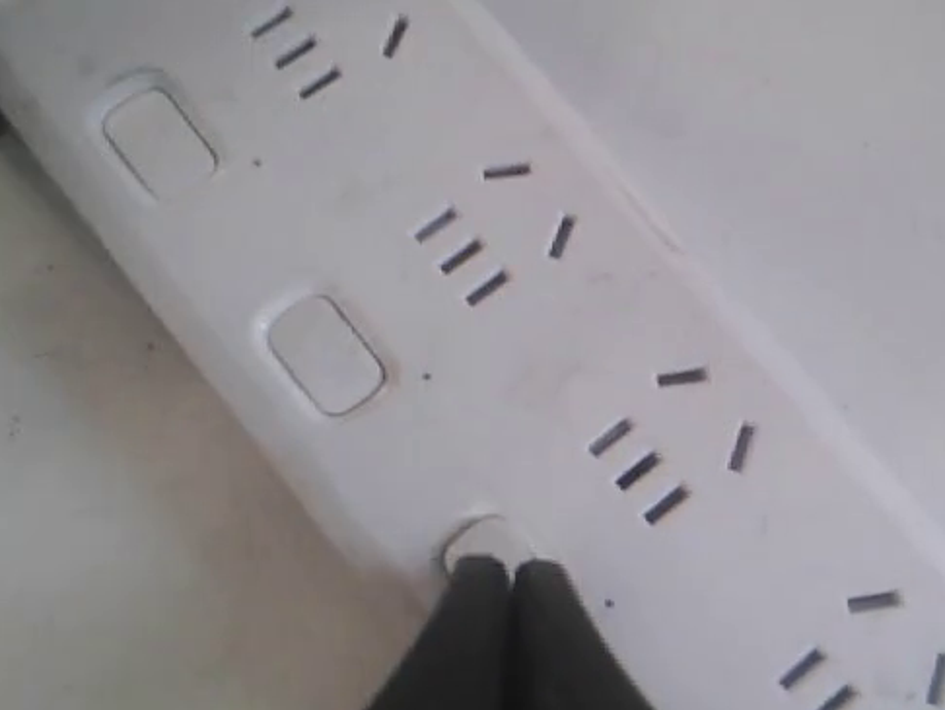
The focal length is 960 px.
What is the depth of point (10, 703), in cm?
15.5
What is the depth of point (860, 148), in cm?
18.6
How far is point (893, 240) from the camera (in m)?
0.181
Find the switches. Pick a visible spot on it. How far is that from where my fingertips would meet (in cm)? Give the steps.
Where the fingertips would meet: at (514, 679), depth: about 12.0 cm
Switches: at (329, 356), depth: about 14.1 cm
Forward = object depth - fingertip depth = 14.1 - 12.0 = 2.1 cm
Right of the fingertips: about -2.7 cm
Down from the fingertips: about -4.2 cm
Total distance = sqrt(forward^2 + right^2 + down^2) = sqrt(2.1^2 + (-2.7)^2 + (-4.2)^2) = 5.4 cm
